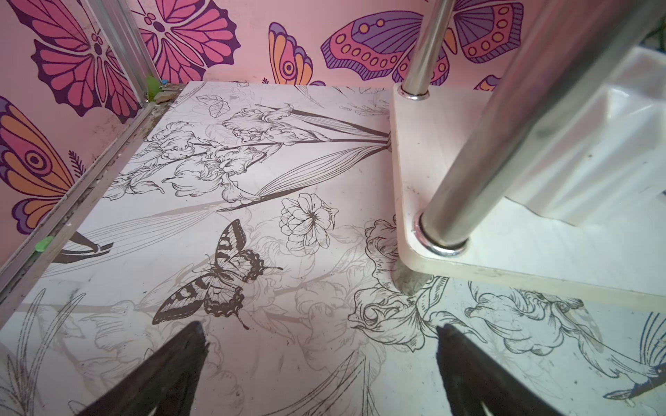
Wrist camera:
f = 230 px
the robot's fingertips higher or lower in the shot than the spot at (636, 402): higher
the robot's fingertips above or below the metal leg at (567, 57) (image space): below
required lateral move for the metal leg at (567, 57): right
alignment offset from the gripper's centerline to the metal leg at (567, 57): 2.5 inches right; 3.6 inches up
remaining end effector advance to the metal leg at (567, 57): 0.3 inches
